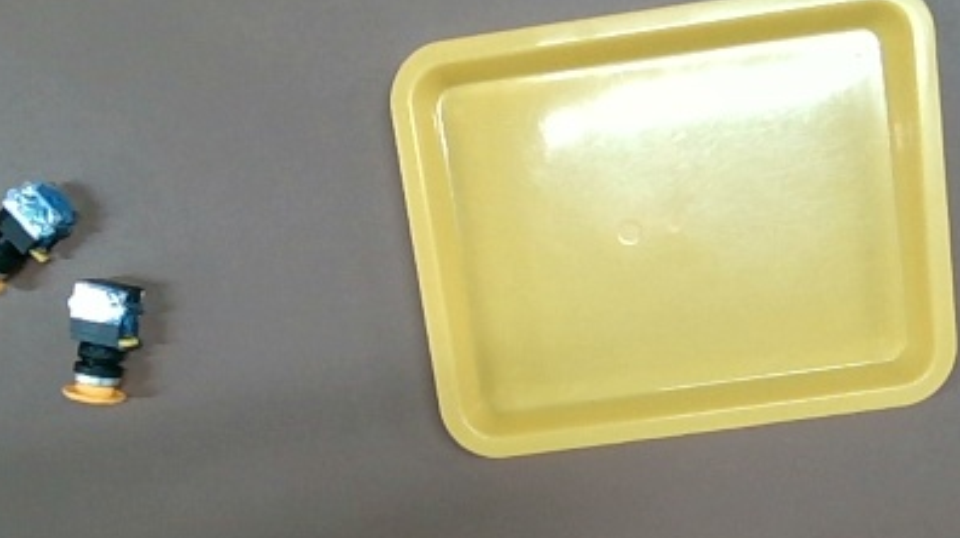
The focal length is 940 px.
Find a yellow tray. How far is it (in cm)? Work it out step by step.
Location: (682, 204)
Endpoints: (415, 259), (943, 183)
Apparent span = sqrt((943 - 415)^2 + (259 - 183)^2) = 533 px
Physical span ≈ 33.4 cm
Distance = focal length * physical span / apparent span = 940 * 33.4 / 533 = 58.9 cm
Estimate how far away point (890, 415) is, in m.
0.631
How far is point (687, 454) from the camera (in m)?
0.641
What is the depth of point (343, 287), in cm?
63.0
